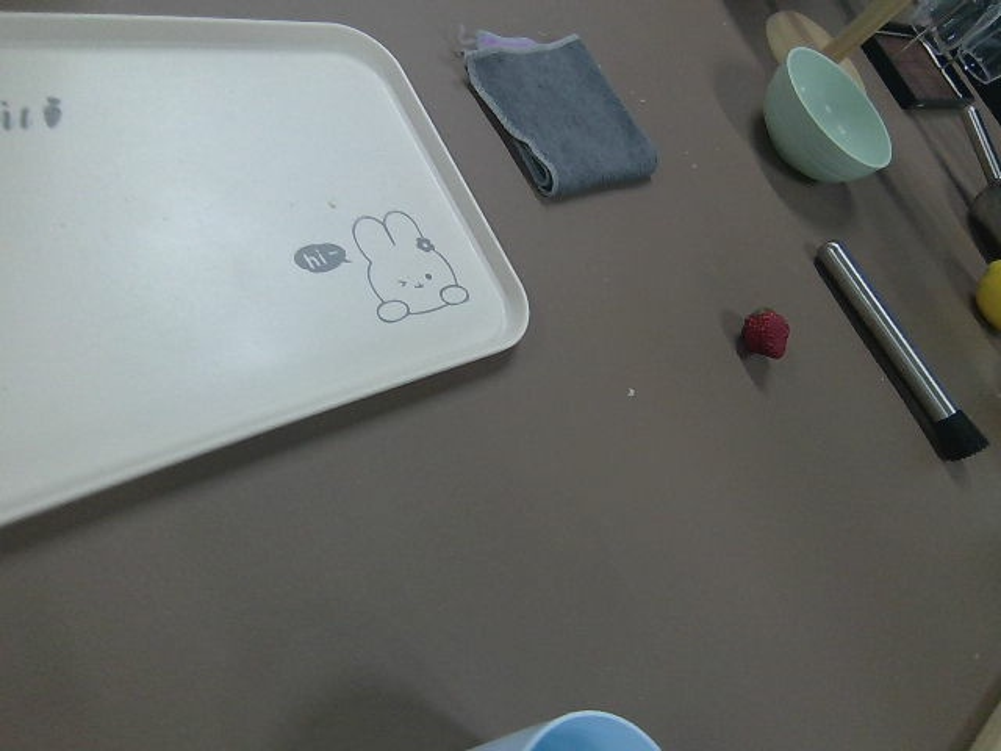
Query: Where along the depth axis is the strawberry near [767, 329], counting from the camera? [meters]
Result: The strawberry near [767, 329] sits about 0.500 meters away.
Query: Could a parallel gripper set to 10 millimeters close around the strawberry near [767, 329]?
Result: no
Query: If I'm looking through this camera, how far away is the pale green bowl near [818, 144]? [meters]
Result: That's 0.618 meters.
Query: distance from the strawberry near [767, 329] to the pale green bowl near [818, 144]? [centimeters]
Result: About 22.1 centimeters.
